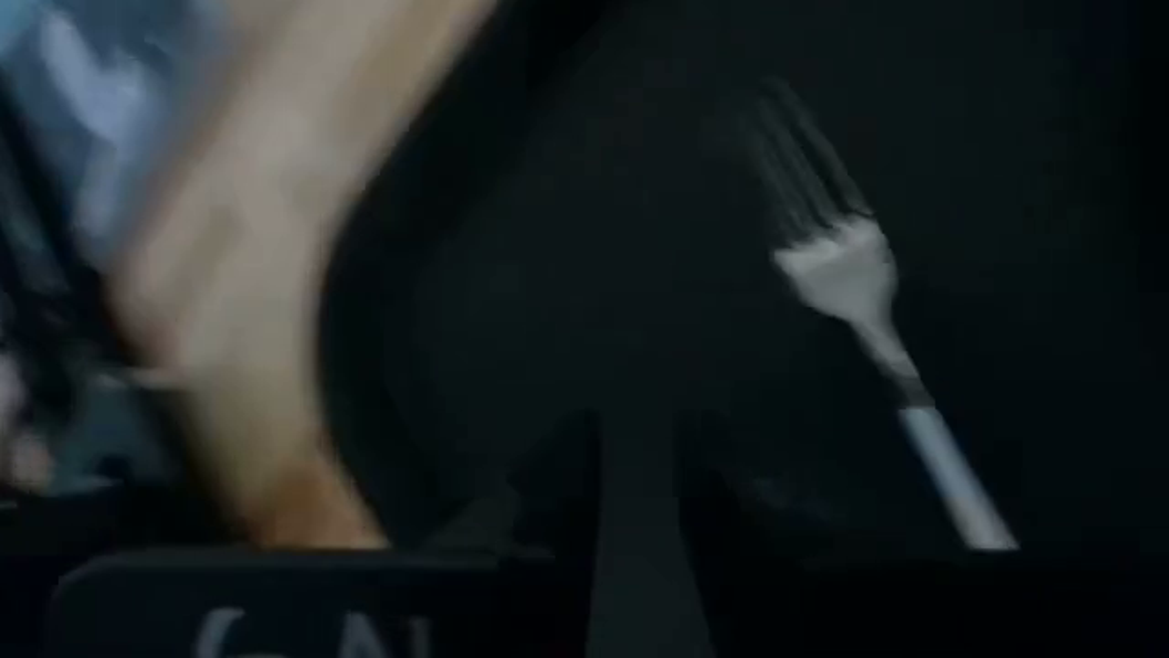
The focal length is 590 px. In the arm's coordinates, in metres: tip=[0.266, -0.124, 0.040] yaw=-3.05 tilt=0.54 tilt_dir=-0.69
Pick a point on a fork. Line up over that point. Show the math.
Fork: pixel (859, 291)
Where the gripper would land: (709, 408)
Gap right in the picture ≈ 0.038 m
Gap up in the picture ≈ 0.030 m
Picture right, in the arm's axes = (cos(yaw), sin(yaw)) = (cos(-3.05), sin(-3.05)) = (-0.996, -0.091)
Picture up, in the arm's axes = (-sin(yaw), cos(yaw)) = (0.091, -0.996)
Move = gap right × picture right + gap up × picture up = 0.038 × (-0.996, -0.091) + 0.030 × (0.091, -0.996) = (-0.035, -0.033) m
New position = tip + move = (0.266, -0.124) + (-0.035, -0.033) = (0.231, -0.157) m
Length of the move = √((-0.035)² + (-0.033)²) = 0.048 m
Lined up already (within 0.02 m)? 0.048 ≥ 0.02, so no
